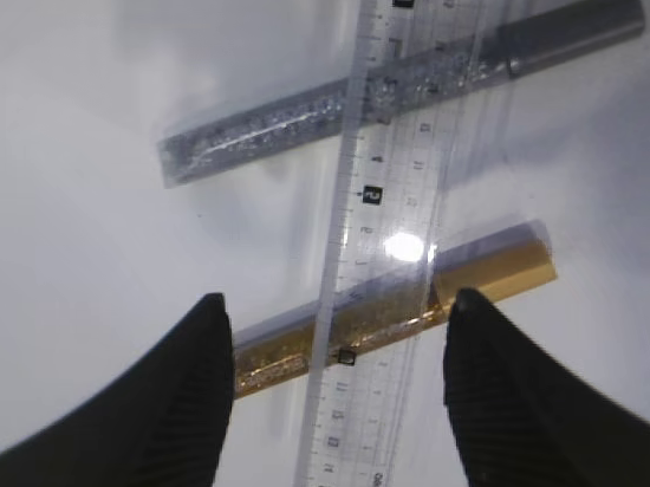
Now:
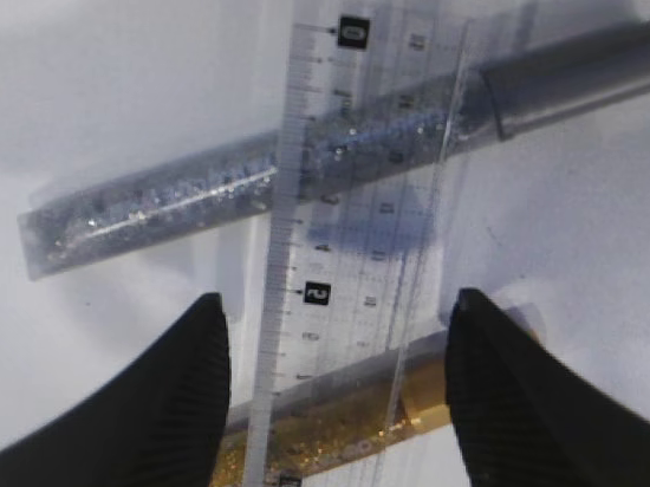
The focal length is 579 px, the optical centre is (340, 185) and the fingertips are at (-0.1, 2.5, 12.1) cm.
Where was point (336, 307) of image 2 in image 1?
[386, 206]
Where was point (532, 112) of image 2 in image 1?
[534, 56]
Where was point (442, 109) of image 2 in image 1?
[466, 52]
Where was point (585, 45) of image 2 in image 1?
[573, 7]
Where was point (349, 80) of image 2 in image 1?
[400, 31]
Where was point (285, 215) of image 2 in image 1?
[351, 134]
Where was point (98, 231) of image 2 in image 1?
[217, 146]
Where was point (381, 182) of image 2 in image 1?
[421, 108]
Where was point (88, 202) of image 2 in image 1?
[210, 128]
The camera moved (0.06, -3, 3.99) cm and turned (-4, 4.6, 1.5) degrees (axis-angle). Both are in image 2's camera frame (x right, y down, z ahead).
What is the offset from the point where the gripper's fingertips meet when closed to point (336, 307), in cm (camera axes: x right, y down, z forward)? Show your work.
Match in image 1: (386, 206)
Lens distortion: small
Corrected for the turn = (386, 206) rotated by (4, -4.6, -1.5) degrees = (339, 165)
Parallax in y = 165 - 307 = -142 px
Pixels from centre = 165 - 185 = -20 px
Depth = (focal length * move down - pixels from centre * move ahead) / parallax = (579 * (-3) - (-20) * 3.99) / (-142) = (-1737 - (-79.8)) / (-142) = -1657.2 / (-142) = 11.7 cm
Right of the camera = (x - centre x) * depth / focal length = (336 - 340) * 11.7 / 579 = -0.1 cm
Down from the camera = (y - centre y) * depth / focal length = (307 - 185) * 11.7 / 579 = 2.5 cm
From the fingertips = (right, down, depth) - fingertips = (-0.1, 2.5, 11.7) - (-0.1, 2.5, 12.1) = (0.0, 0.0, -0.4) cm
Between the fingers? yes
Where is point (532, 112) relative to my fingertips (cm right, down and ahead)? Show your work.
Match in image 1: (534, 56)
Lens distortion: small
Corrected for the turn = (534, 56) rotated by (4, -4.6, -1.5) degrees = (483, 12)
Parallax in y = 12 - 112 = -100 px
Pixels from centre = 12 - 185 = -173 px
Depth = (focal length * move down - pixels from centre * move ahead) / parallax = (579 * (-3) - (-173) * 3.99) / (-100) = (-1737 - (-690.27)) / (-100) = -1046.73 / (-100) = 10.5 cm
Right of the camera = (x - centre x) * depth / focal length = (532 - 340) * 10.5 / 579 = 3.5 cm
Down from the camera = (y - centre y) * depth / focal length = (112 - 185) * 10.5 / 579 = -1.3 cm
From the fingertips = (right, down, depth) - fingertips = (3.5, -1.3, 10.5) - (-0.1, 2.5, 12.1) = (3.6, -3.8, -1.6) cm
Between the fingers? no
